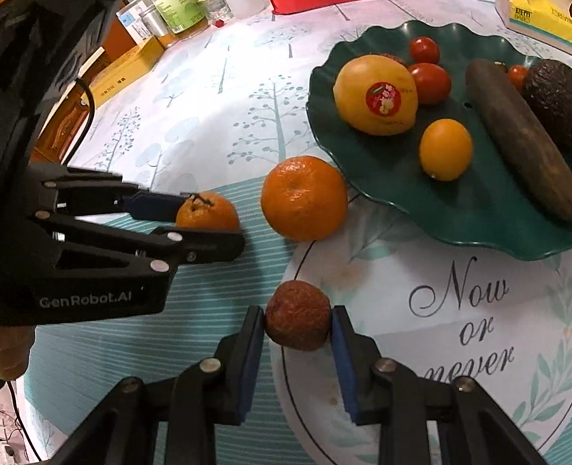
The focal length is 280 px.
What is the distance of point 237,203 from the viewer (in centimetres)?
18.5

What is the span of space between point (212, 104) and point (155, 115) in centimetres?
9.7

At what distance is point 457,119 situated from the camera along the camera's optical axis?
151mm

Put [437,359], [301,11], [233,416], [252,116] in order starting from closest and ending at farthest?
[233,416], [437,359], [252,116], [301,11]

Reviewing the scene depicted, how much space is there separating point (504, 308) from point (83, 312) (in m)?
0.18

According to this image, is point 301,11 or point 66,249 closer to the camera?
point 66,249

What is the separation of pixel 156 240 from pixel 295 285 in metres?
0.06

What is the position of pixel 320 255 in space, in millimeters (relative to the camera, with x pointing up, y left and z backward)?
(-13, -19, -151)

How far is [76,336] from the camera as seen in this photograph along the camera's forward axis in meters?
0.19

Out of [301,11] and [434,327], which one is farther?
[301,11]

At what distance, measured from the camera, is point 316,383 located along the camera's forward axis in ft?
0.40

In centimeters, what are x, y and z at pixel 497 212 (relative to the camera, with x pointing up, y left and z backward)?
(1.2, -11.4, -11.5)

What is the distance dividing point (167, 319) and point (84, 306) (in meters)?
0.11

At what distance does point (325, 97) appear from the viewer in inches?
6.87

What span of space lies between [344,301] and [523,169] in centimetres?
13.0

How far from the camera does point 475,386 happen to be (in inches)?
2.30

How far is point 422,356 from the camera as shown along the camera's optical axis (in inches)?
4.37

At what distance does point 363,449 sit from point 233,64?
1.248 ft

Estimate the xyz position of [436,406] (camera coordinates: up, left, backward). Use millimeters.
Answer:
(-51, -44, -59)

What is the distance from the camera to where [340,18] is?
0.904 feet

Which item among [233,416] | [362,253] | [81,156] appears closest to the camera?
[233,416]

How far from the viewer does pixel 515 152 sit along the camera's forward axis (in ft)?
0.36

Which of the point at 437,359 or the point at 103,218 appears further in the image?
the point at 103,218
